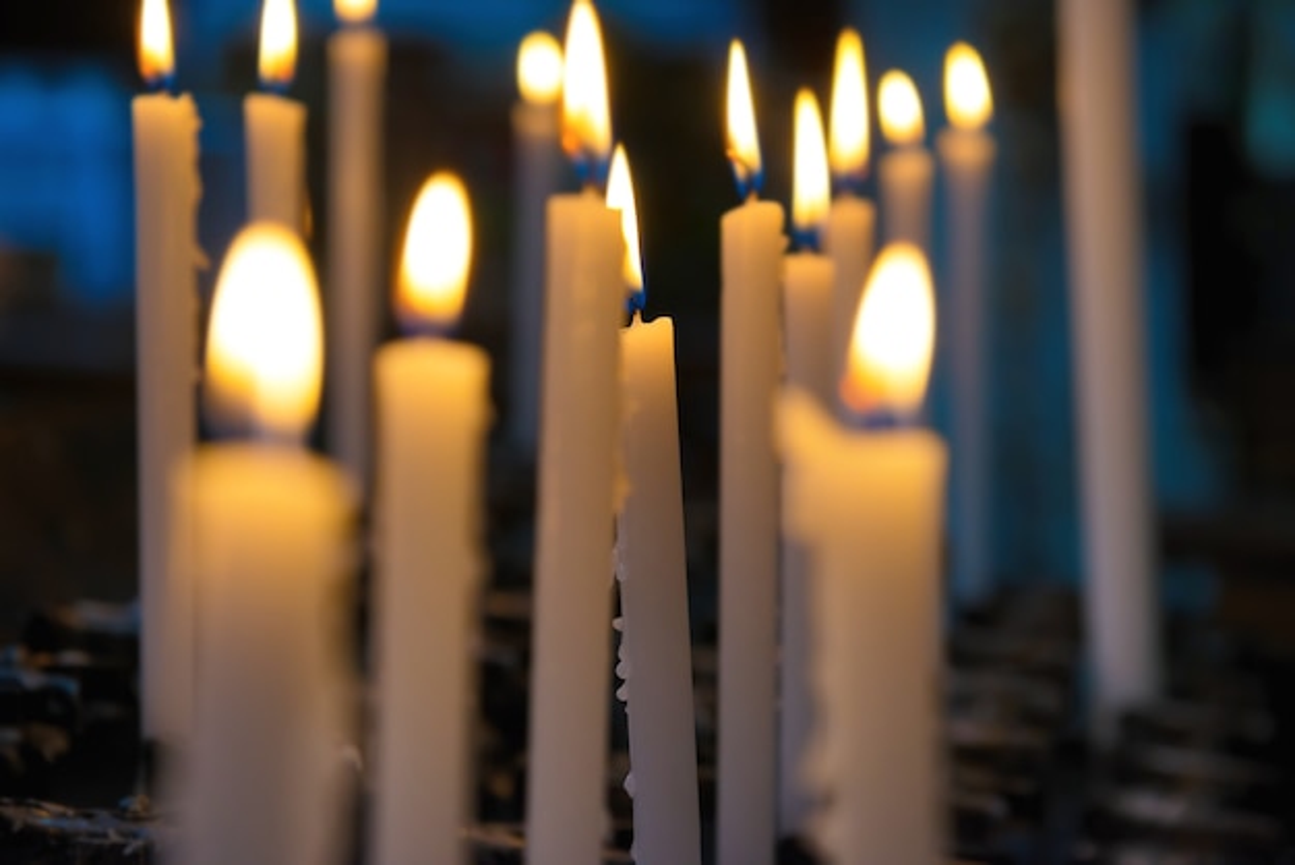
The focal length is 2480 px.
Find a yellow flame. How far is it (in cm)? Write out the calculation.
Position in the image: (265, 334)
Endpoints: (263, 431), (267, 222)
Size in the image = √((267 − 263)² + (431 − 222)²) = 209 px
Physical size ≈ 3.0 cm
Distance from the camera = focal length × physical size ÷ size in the image = 2480 × 3.0 ÷ 209 = 35.6 cm
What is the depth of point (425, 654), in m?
0.36
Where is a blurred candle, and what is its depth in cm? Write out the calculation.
Position in the image: (816, 381)
Endpoints: (791, 828), (809, 96)
Size in the image = √((809 − 791)² + (828 − 96)²) = 732 px
Physical size ≈ 16.1 cm
Distance from the camera = focal length × physical size ÷ size in the image = 2480 × 16.1 ÷ 732 = 54.5 cm
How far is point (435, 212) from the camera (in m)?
0.42
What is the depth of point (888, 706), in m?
0.34
